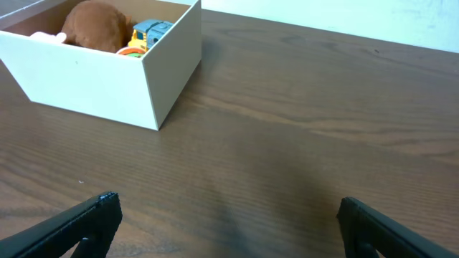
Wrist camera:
- How much does the wrist need to advance for the fingertips to be even with the brown plush toy in cm?
- about 27.6 cm
- left or right of the gripper, the brown plush toy?
- left
